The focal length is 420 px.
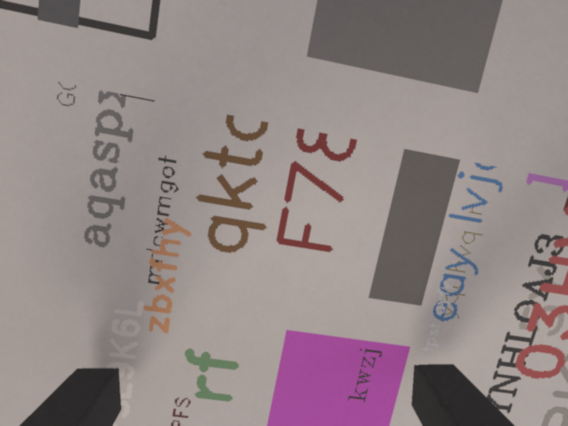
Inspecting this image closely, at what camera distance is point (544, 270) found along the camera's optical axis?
100 mm

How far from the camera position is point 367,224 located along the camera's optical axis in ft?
0.307

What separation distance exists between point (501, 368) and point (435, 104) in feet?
0.220

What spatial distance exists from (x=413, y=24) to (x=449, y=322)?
2.66 inches

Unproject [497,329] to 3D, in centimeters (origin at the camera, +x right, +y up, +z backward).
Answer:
(5.2, -2.8, -10.2)

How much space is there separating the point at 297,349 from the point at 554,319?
6.4cm

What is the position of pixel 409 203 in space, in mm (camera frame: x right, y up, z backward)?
(28, 2, -93)

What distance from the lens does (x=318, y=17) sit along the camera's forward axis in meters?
0.084

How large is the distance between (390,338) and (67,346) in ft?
0.243

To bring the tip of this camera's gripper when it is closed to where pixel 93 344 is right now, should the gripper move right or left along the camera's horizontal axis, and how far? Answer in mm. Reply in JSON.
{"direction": "left", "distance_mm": 39}

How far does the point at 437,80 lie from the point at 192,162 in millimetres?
54

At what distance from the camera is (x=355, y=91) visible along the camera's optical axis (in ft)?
0.287

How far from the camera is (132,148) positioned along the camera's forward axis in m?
0.086

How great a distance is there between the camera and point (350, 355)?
100 millimetres

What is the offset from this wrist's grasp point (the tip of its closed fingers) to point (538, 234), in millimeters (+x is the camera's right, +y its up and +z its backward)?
(63, 33, -6)

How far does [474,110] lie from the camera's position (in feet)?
0.297

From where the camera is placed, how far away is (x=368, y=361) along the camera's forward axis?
10.1 centimetres

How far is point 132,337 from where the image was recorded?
95mm

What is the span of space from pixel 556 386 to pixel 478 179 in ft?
0.194

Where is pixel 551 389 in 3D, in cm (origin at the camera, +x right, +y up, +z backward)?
(6.8, -4.5, -10.7)

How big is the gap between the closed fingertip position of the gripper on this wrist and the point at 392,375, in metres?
0.032
